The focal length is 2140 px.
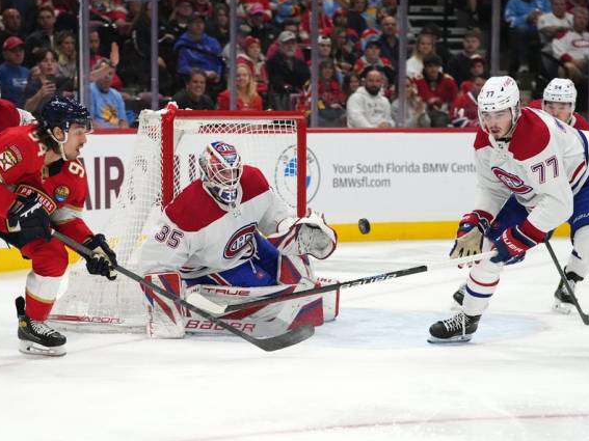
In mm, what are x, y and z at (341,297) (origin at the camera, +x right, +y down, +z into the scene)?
(238, 392, 10905)

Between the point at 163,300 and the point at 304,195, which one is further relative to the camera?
the point at 304,195

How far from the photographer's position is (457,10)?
1755 centimetres

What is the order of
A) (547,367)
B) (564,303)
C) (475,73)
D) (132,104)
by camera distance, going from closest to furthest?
(547,367)
(564,303)
(132,104)
(475,73)

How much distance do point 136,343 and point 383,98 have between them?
26.1 feet

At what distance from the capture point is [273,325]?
8.79m

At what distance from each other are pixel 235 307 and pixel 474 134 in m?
7.70

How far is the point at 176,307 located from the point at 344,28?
8.03 metres

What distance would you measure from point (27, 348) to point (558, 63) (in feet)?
32.5

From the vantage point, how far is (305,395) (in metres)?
6.88

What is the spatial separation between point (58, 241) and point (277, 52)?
8.09m

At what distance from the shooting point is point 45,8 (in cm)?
1332

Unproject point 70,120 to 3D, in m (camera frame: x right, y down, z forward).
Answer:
(-0.78, -0.35, 7.40)

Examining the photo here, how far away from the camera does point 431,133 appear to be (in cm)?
1587

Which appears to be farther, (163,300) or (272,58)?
(272,58)

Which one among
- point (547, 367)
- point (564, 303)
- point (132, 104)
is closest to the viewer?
point (547, 367)

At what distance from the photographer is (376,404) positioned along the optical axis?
6.68 meters

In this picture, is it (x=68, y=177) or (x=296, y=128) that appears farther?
(x=296, y=128)

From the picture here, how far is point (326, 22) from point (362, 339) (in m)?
7.67

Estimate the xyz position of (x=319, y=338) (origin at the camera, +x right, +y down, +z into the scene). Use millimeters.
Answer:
(103, 489, 8823)

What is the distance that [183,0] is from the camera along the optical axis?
14951 millimetres

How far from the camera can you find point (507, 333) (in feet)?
29.9

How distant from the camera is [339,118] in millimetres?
15870
